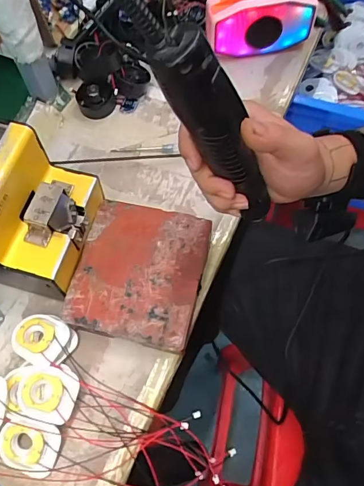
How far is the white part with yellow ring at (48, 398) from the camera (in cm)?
40.2
